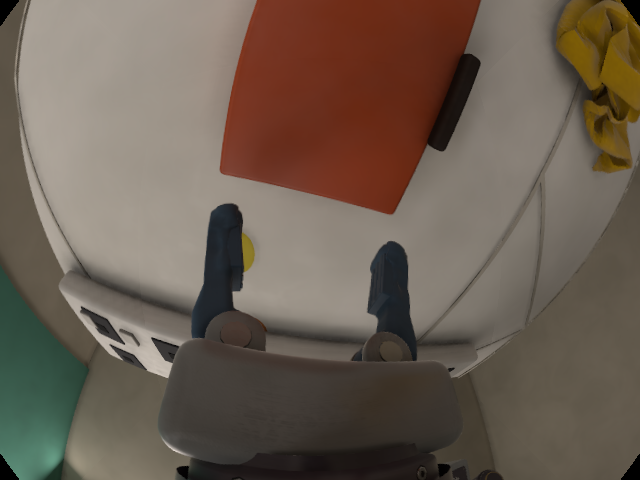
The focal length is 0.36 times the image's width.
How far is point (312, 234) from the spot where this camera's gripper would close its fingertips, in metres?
0.097

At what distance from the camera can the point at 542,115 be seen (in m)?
0.135

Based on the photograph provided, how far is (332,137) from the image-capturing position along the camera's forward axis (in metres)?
0.112

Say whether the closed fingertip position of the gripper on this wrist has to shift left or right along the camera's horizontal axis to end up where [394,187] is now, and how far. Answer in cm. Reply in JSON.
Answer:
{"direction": "right", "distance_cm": 4.8}

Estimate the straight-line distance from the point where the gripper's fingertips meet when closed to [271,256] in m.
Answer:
0.122

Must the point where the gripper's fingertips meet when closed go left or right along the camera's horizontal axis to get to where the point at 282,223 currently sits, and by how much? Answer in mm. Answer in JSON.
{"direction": "left", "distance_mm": 30}

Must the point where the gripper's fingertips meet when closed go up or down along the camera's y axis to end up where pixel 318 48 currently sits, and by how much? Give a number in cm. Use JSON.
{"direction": "up", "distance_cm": 8.9}

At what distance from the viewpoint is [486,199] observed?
0.198 meters

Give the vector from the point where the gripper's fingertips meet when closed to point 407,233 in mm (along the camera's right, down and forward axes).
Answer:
(93, -6, 99)

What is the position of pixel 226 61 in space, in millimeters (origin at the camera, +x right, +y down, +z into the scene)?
(-68, -130, 124)

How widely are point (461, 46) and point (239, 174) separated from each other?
145 millimetres

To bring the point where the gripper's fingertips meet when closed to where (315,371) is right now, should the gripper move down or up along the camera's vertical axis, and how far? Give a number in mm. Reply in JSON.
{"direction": "down", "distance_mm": 29}

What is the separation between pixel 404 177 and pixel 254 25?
0.381ft

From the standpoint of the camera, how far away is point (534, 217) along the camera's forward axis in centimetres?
21.2

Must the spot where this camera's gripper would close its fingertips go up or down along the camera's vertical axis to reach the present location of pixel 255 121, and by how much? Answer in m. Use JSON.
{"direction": "up", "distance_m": 0.060}

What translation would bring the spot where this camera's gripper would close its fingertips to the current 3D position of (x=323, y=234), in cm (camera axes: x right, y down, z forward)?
(0.8, -0.4, 9.7)

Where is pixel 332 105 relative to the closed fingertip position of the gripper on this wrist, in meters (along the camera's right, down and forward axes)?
(0.011, -0.066, -0.022)

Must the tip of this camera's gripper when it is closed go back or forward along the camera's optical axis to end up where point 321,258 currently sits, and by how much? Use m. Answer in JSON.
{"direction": "forward", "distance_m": 0.116}

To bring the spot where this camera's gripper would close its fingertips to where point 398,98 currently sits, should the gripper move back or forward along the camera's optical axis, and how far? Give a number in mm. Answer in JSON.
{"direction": "back", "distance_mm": 25}

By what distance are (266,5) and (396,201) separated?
132 millimetres
